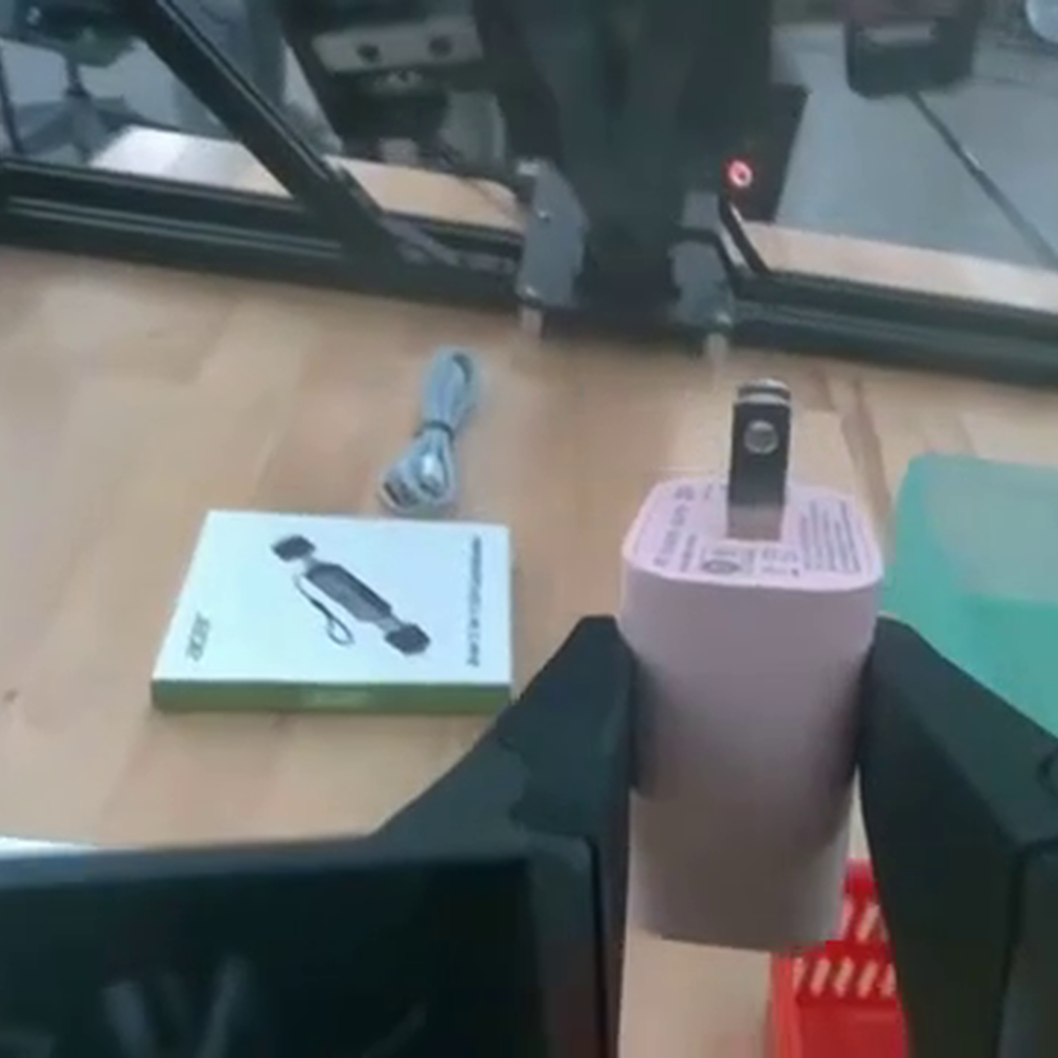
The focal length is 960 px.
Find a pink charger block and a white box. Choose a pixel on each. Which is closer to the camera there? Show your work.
Pink charger block: pixel (750, 612), depth ≈ 9.4 cm
White box: pixel (345, 612), depth ≈ 34.2 cm
Depths: 9.4 < 34.2
Closer: pink charger block
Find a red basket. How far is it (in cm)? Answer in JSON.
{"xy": [833, 1012], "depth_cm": 26.2}
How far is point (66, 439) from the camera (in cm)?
40.8
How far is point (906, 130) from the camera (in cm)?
386.2
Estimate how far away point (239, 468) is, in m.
0.41
